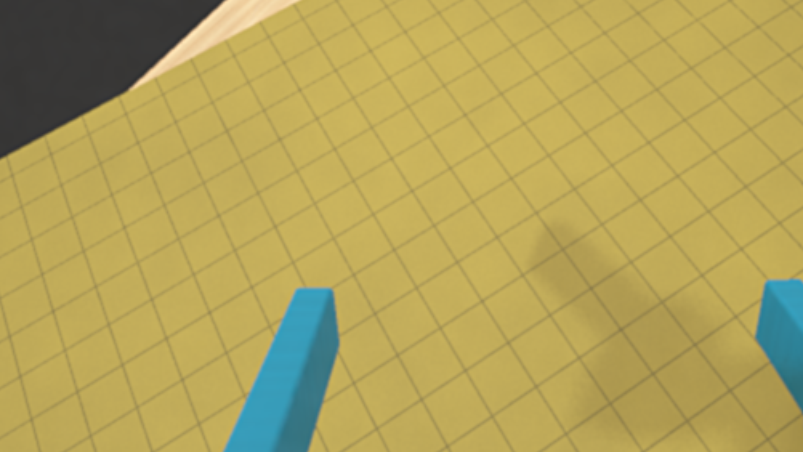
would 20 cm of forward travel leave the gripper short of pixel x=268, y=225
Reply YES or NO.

NO

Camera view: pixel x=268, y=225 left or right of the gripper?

Left, no doubt.

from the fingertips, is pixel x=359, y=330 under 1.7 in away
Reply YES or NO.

NO

